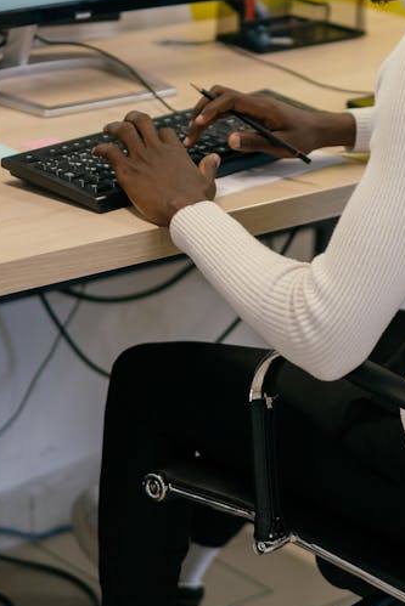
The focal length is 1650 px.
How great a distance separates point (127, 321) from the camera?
2.73m

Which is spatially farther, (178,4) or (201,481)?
(178,4)

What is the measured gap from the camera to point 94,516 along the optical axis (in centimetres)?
260

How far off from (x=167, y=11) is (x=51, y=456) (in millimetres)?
749

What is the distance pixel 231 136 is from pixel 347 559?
1.65 feet

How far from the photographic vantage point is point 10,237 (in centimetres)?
166

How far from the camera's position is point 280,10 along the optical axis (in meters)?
2.59

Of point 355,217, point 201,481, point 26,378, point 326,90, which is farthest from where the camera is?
point 26,378

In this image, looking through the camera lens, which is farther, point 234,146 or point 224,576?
point 224,576

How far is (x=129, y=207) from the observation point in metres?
1.77

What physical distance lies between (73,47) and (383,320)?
99 centimetres

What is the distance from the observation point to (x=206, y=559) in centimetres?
233

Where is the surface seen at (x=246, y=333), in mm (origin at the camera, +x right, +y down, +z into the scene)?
(77, 53, 2907)

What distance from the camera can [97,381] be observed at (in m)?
2.74

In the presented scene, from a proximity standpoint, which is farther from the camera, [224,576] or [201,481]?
[224,576]

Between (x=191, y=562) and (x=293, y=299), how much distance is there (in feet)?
2.89

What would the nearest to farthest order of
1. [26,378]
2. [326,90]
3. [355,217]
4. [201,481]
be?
[355,217]
[201,481]
[326,90]
[26,378]

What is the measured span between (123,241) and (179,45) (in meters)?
0.80

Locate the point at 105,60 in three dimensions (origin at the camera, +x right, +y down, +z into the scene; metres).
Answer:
(-0.14, -0.34, 2.30)

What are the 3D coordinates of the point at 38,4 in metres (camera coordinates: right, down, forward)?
(-0.21, -0.39, 2.14)

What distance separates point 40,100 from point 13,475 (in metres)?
0.77

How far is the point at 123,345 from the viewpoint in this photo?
108 inches

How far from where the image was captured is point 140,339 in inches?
109
